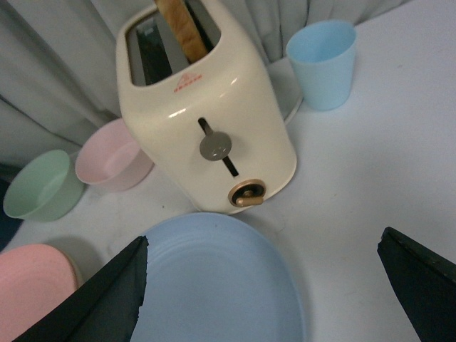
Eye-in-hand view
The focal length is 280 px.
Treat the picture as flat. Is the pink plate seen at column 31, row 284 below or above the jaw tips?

Below

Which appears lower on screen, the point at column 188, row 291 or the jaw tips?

The point at column 188, row 291

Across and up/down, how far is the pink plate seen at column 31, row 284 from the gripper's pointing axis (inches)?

Left: 10.3 inches, down: 9.2 inches

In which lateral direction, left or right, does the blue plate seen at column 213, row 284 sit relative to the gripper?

Left

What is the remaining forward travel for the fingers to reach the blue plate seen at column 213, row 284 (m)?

0.113 meters

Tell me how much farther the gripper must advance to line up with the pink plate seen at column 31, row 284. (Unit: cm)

16.5 centimeters

